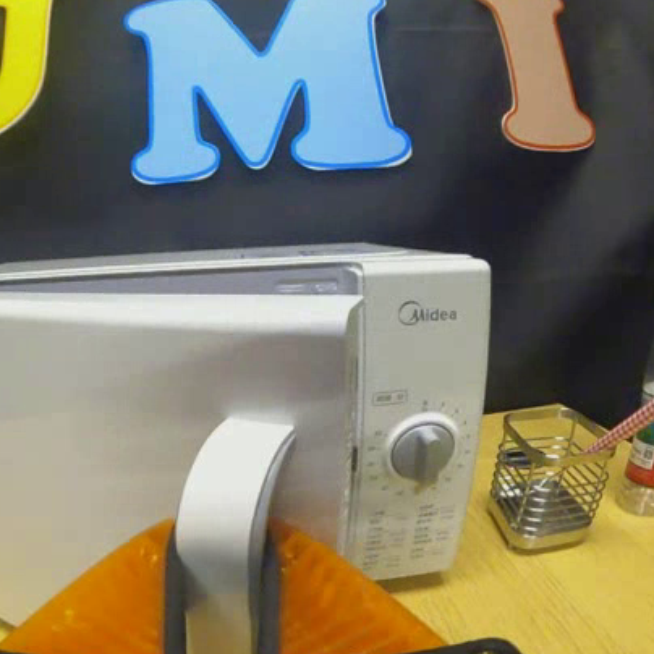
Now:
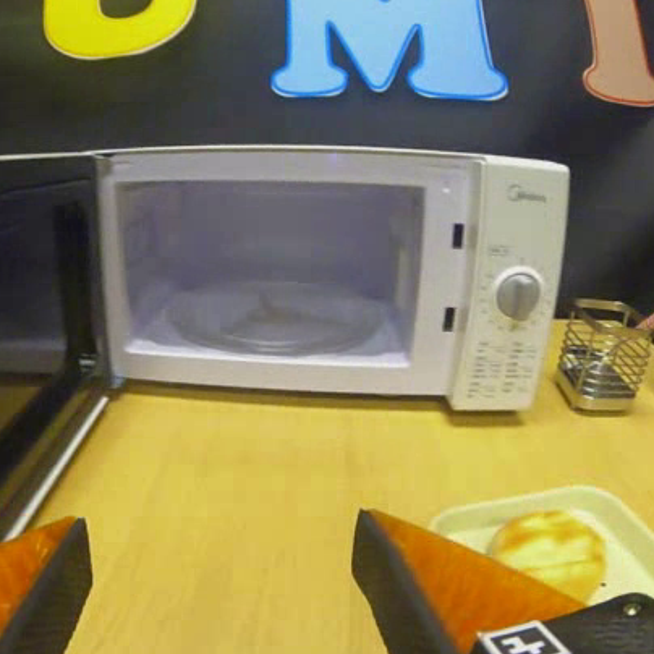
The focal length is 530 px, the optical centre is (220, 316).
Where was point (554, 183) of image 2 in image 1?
[466, 288]
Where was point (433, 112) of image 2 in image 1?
[322, 187]
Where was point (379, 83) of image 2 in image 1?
[257, 158]
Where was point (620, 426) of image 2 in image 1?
[572, 560]
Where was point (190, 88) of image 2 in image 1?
[47, 178]
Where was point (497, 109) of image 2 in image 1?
[399, 175]
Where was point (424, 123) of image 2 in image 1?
[312, 202]
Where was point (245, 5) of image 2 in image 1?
[103, 74]
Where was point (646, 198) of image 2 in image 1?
[584, 260]
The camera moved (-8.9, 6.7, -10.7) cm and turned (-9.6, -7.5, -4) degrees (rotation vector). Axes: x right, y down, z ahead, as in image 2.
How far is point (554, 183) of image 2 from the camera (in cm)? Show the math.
Same point in image 1: (466, 288)
Lens distortion: too large to triangulate
Estimated depth ~ 33.5 cm
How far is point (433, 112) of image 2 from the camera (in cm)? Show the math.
Same point in image 1: (322, 187)
Lens distortion: too large to triangulate
Estimated depth ~ 63.9 cm
